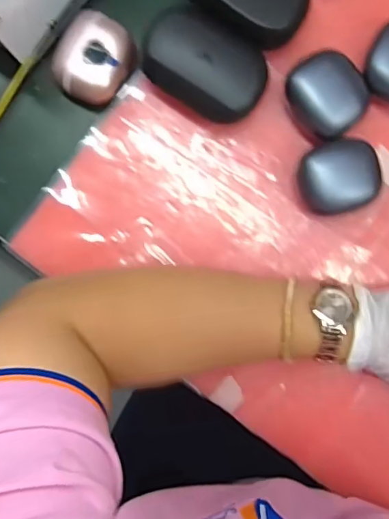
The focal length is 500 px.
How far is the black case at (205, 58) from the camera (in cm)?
34.5
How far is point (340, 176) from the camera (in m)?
0.34
